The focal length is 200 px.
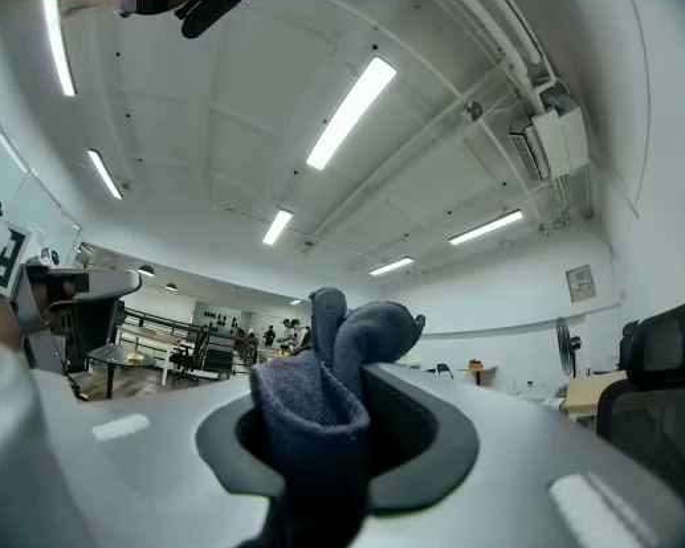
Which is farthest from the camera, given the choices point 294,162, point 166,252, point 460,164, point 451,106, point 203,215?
point 203,215

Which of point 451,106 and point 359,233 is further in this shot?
point 359,233

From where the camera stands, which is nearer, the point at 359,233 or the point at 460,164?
the point at 460,164

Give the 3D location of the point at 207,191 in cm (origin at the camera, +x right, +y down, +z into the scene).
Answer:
(-268.1, -162.2, 328.1)

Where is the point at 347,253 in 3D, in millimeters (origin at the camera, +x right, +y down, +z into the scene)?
(138, -529, 5101)

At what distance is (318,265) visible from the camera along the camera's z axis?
5404 millimetres

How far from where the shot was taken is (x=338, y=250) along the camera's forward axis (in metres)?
5.01

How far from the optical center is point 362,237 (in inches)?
171.60

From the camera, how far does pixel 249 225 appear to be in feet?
14.67

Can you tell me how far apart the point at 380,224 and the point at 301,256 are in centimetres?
234.2

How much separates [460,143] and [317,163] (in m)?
1.83

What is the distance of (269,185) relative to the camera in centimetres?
321.2

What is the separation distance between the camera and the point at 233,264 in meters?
4.14

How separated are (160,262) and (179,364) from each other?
6.916ft

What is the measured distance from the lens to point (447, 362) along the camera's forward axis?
4176 millimetres

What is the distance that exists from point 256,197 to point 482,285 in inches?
195.42

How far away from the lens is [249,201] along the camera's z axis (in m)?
3.63

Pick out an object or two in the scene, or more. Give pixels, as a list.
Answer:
- cloth (310, 418)
